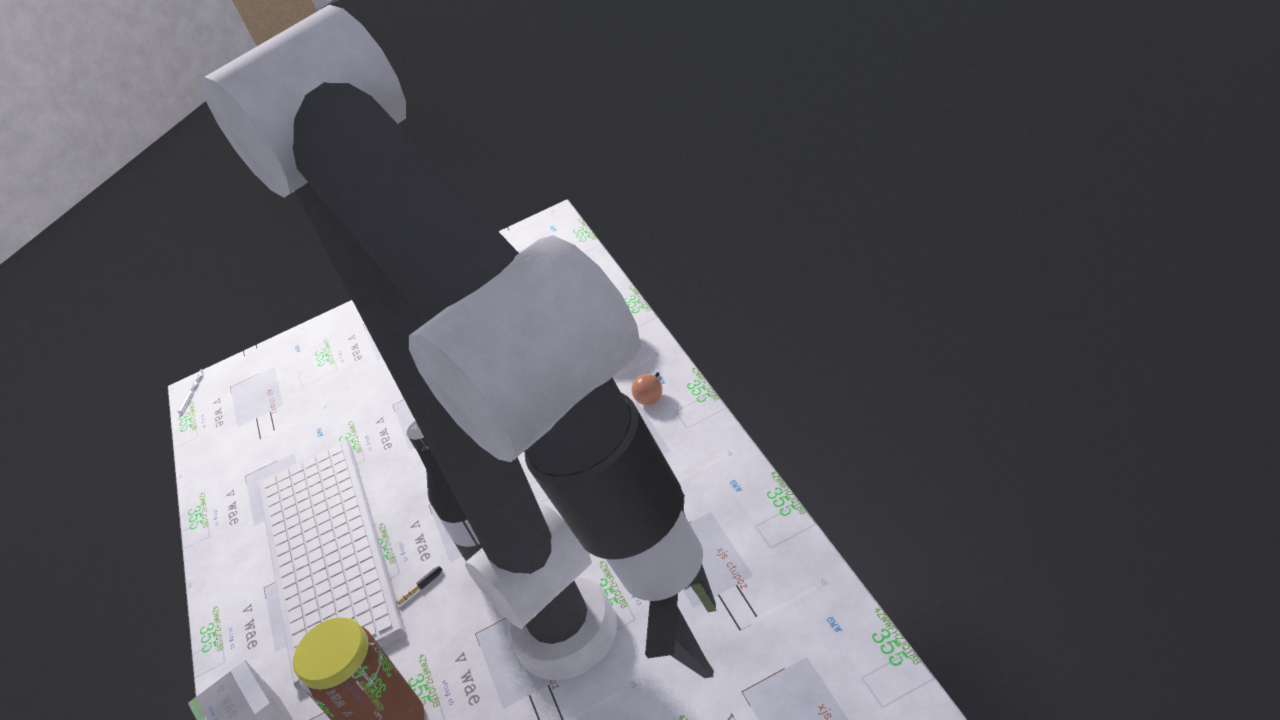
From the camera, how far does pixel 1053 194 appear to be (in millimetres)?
2888

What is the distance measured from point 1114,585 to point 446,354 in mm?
1821

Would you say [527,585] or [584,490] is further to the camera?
[527,585]

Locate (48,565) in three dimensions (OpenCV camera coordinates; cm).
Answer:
(-155.8, 54.1, 286.6)

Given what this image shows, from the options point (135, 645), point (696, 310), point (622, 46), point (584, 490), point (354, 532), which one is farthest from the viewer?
point (622, 46)

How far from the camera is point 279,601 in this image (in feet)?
4.223

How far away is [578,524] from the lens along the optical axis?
0.640 meters

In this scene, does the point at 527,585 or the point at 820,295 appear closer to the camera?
the point at 527,585

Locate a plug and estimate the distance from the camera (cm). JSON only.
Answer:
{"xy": [421, 583], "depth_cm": 125.4}

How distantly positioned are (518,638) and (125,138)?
427.5 centimetres

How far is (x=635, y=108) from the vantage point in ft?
12.596

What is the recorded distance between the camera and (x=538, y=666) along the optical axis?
3.622ft

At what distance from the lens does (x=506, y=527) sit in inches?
38.50

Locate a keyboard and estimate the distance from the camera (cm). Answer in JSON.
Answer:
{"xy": [326, 549], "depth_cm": 132.5}

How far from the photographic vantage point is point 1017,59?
11.206 ft

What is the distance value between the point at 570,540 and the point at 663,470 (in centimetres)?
42.8

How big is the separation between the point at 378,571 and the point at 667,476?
728 mm

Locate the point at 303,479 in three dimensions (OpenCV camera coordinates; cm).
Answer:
(-44.3, 15.7, 143.3)

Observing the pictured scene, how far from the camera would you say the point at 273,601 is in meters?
1.308
